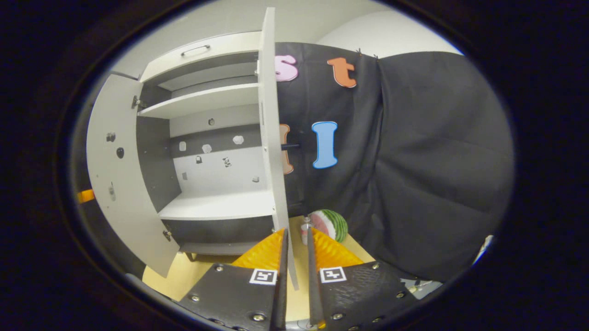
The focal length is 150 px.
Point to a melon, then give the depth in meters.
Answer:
(329, 224), 0.485 meters

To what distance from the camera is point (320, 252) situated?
93mm

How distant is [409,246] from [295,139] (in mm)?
803

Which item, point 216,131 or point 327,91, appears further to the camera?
point 327,91

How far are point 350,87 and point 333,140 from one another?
29.3cm

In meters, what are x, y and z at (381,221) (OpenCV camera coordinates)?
(0.511, 0.353, 0.724)

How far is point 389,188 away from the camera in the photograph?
1.973 feet

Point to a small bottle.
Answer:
[304,232]

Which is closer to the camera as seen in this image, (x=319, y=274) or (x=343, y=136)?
(x=319, y=274)

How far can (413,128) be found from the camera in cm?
43.1

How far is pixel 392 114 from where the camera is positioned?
20.48 inches

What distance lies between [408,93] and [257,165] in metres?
0.704

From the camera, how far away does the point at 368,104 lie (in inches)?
21.57

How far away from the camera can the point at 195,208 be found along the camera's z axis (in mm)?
323

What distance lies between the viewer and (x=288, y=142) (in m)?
0.565

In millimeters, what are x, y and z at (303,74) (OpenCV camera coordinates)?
(34, -442, 492)

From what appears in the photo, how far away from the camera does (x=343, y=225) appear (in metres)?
0.498

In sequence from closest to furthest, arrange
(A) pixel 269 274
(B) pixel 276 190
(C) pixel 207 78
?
(A) pixel 269 274, (B) pixel 276 190, (C) pixel 207 78

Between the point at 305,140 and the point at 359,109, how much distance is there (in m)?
0.293
